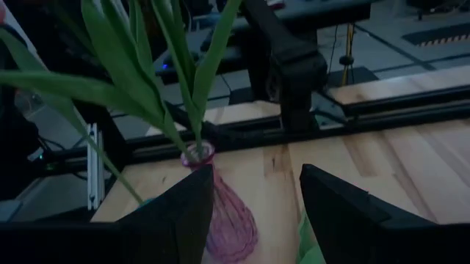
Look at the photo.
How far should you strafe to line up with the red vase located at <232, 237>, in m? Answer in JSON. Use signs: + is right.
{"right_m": -0.016}

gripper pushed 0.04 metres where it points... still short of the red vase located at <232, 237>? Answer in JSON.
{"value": true}

